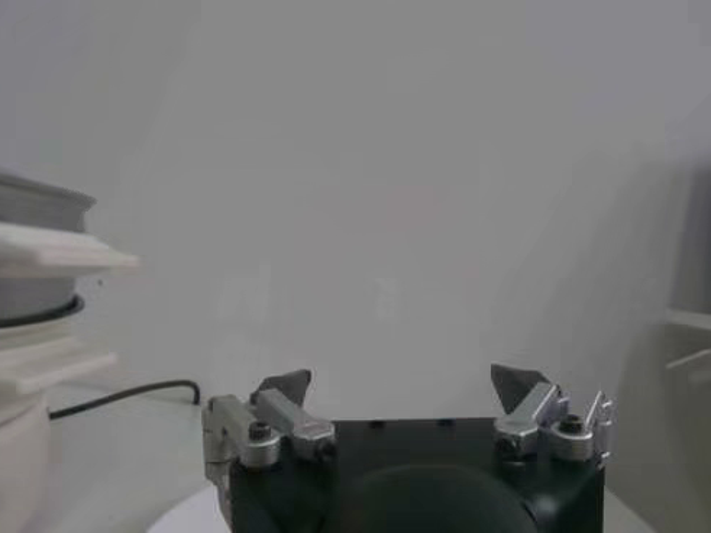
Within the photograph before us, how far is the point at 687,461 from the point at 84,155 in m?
0.925

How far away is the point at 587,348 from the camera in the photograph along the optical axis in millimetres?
657

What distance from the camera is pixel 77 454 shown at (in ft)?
1.415

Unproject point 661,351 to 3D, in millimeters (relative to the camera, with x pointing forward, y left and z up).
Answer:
(671, -454, -126)

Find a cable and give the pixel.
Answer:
(113, 399)

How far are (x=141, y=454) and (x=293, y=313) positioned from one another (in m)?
0.231

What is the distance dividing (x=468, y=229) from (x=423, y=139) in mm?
133

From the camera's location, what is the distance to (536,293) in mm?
648

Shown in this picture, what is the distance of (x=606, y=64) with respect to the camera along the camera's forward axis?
0.655 meters

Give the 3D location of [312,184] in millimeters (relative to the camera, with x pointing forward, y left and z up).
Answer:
(611, 53, 103)

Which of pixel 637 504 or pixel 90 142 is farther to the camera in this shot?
pixel 637 504

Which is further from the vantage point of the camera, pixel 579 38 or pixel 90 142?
pixel 579 38

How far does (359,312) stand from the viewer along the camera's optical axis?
0.619 metres

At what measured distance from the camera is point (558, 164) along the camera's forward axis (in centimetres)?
64.9

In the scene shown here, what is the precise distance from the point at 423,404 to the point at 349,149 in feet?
1.136

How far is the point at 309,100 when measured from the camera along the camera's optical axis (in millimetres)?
608

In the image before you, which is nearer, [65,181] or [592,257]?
[65,181]

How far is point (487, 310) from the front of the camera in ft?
2.097
